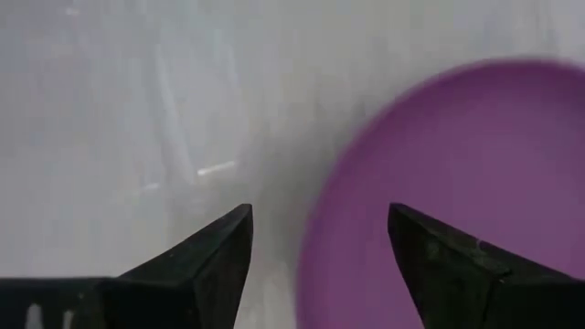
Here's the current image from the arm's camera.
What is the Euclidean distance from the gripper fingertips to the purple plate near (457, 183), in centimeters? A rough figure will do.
9
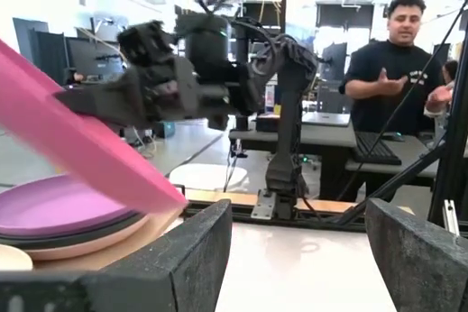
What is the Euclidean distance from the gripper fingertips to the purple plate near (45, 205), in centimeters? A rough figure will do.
44
